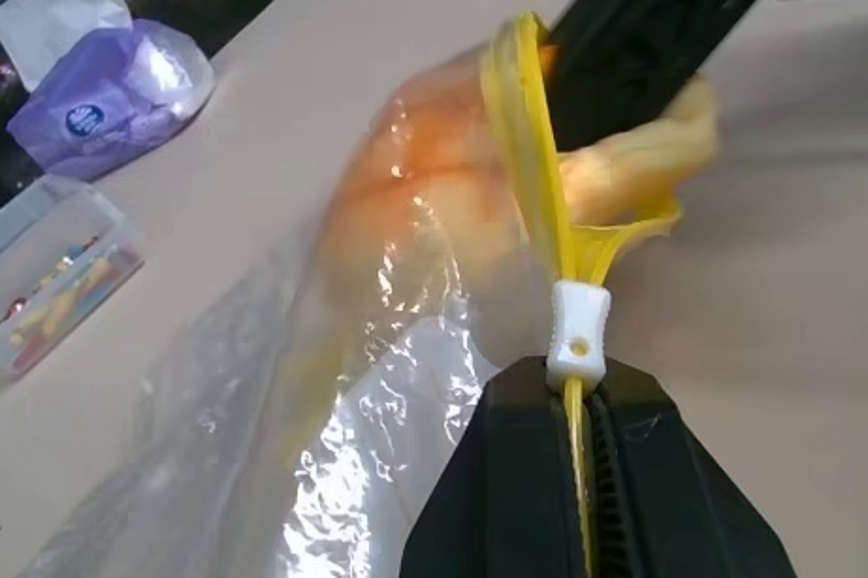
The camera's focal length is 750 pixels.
- To pick up the purple tissue pack at (x=98, y=104), how wide is it across? Give it in inches. Format: JSON
- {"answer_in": 3.3}
- The purple tissue pack at (x=98, y=104) — how long is it? Give it in inches. Format: JSON
- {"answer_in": 5.3}
- i need the depth for the purple tissue pack at (x=98, y=104)
Give it in inches. Format: JSON
- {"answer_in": 19.3}
